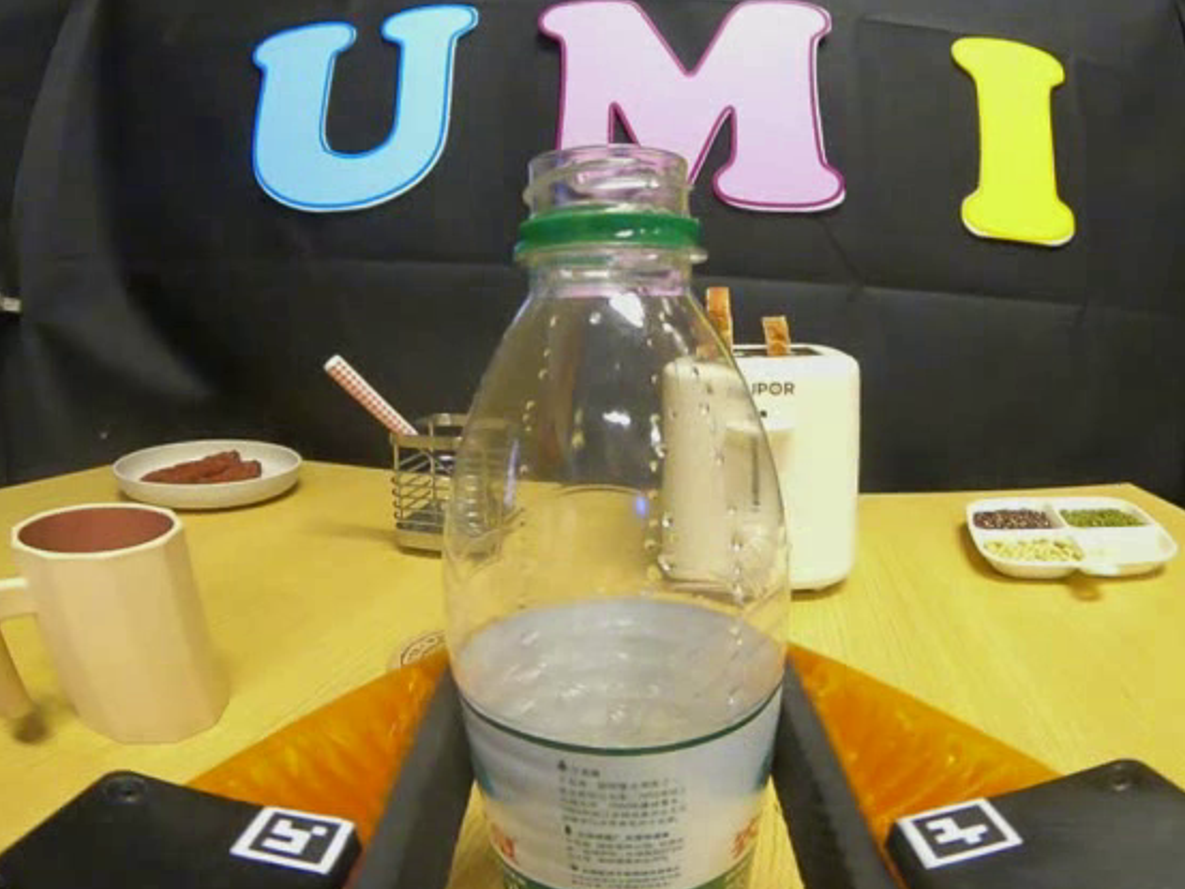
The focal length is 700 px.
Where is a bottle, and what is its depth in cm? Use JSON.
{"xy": [611, 506], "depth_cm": 10.3}
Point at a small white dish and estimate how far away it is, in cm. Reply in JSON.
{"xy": [183, 495], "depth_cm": 54.0}
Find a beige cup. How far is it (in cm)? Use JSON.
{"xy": [106, 592], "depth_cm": 19.4}
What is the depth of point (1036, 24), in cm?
67.5
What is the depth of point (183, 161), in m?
0.85
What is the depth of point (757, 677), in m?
0.10
